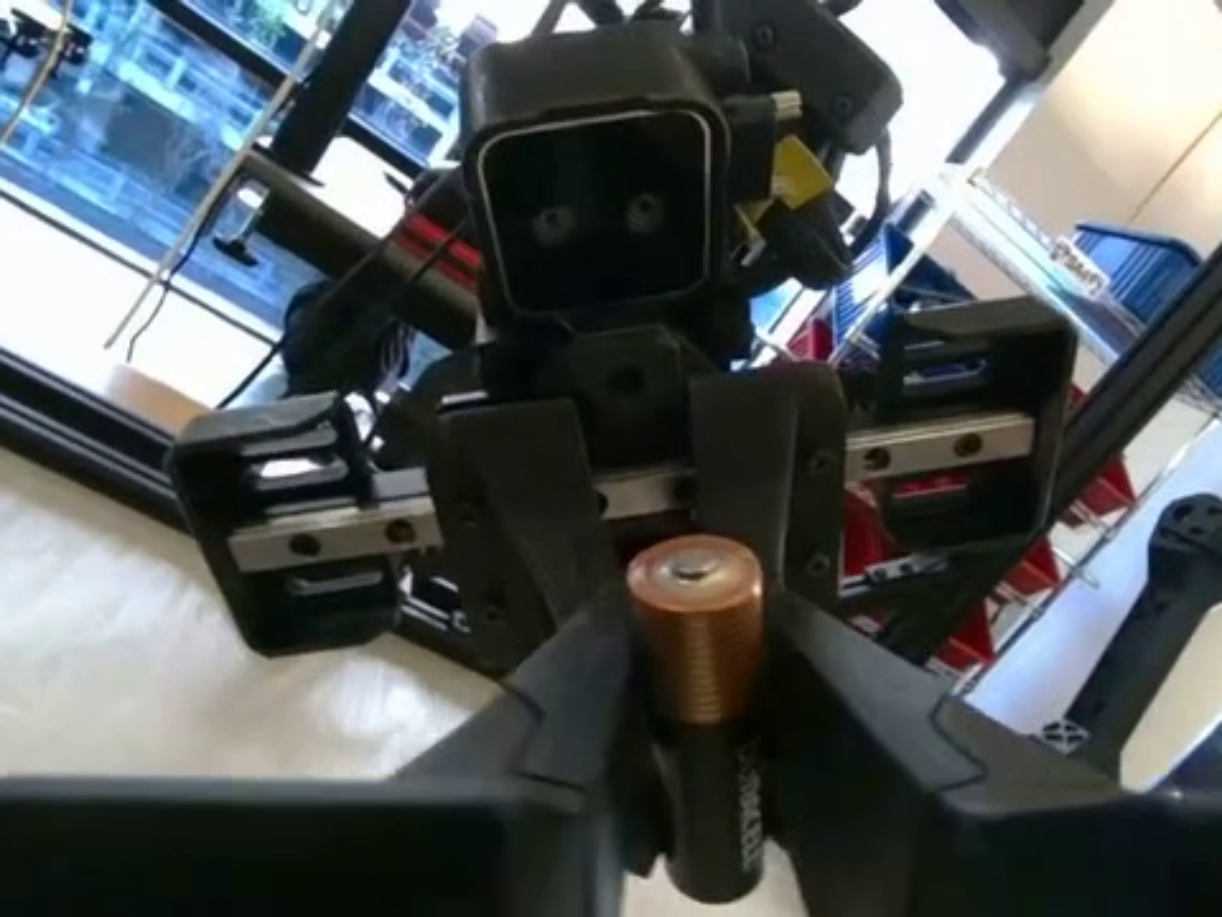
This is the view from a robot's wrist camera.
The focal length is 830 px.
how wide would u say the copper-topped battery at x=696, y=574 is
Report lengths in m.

0.012 m wide.

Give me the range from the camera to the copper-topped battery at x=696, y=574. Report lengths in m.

Roughly 0.088 m.

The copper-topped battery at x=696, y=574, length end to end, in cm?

I'd guess 2.0 cm.

